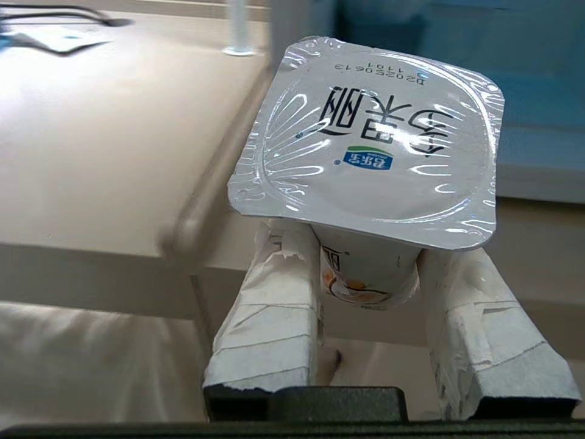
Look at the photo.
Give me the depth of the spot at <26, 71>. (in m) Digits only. 0.633
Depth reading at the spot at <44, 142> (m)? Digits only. 0.474
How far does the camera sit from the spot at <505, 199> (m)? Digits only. 0.384
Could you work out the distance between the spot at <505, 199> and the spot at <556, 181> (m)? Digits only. 0.049
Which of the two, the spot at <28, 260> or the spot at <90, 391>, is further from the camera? spot at <90, 391>
